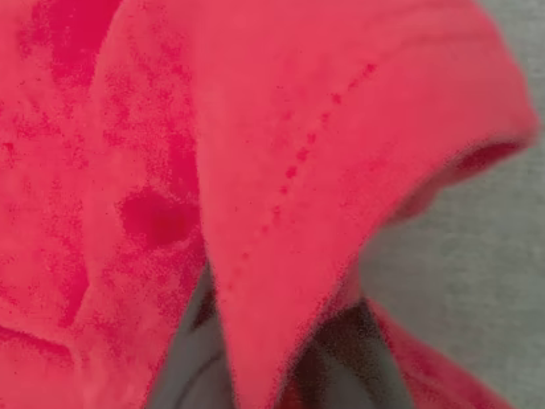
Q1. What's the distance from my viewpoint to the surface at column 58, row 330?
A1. 15.7 cm.

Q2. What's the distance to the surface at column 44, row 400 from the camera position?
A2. 15.9 cm.

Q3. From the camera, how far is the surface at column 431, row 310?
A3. 14.0 cm.

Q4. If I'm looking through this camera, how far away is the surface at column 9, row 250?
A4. 15.8 cm.

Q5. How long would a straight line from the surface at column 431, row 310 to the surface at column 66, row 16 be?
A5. 10.5 cm.

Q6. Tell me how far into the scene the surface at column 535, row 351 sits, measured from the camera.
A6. 13.6 cm.

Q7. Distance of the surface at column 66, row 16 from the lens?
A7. 14.6 cm.

